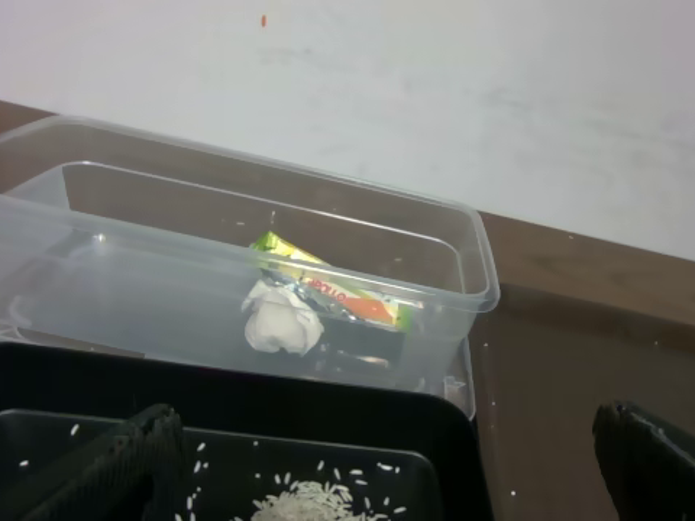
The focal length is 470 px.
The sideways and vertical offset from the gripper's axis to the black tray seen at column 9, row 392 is 0.197 m left and 0.096 m down.
